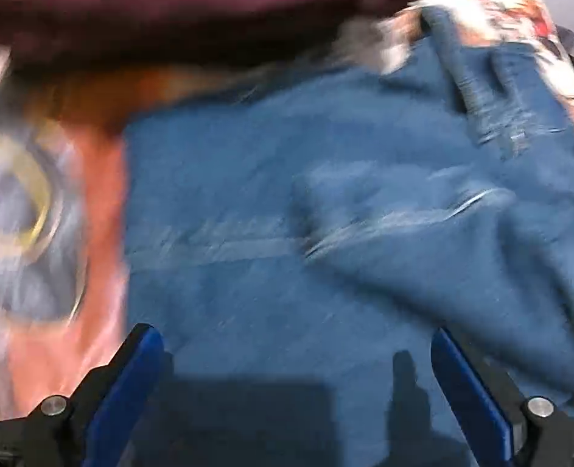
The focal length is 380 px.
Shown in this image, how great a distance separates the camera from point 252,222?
17.5 cm

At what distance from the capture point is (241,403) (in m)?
0.14

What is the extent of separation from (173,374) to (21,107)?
0.612 ft

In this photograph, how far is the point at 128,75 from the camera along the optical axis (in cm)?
21.8

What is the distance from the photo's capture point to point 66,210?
0.590 feet

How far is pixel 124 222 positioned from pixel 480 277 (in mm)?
179

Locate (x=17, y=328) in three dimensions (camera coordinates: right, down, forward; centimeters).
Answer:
(-13.8, 4.9, 15.2)

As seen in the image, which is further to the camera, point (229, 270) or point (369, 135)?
point (369, 135)

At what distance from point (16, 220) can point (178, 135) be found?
10.3 cm

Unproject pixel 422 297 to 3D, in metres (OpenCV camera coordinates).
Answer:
(0.061, 0.029, 0.160)

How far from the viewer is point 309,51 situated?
237 mm

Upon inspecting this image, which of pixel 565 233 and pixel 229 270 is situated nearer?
pixel 229 270

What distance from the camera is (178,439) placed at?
0.421 ft

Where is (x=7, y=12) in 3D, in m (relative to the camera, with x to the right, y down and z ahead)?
(-0.131, -0.102, 0.115)

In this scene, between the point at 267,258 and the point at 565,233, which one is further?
the point at 565,233

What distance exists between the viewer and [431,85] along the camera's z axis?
225 mm

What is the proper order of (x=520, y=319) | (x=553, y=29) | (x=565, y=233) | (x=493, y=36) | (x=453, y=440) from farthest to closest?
(x=553, y=29) → (x=493, y=36) → (x=565, y=233) → (x=520, y=319) → (x=453, y=440)

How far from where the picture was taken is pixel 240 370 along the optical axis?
0.14 metres

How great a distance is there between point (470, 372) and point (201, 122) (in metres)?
0.18

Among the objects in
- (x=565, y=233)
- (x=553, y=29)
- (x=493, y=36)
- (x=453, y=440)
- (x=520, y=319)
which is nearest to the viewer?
(x=453, y=440)

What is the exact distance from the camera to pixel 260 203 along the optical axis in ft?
0.59

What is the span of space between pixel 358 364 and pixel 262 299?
0.05 m
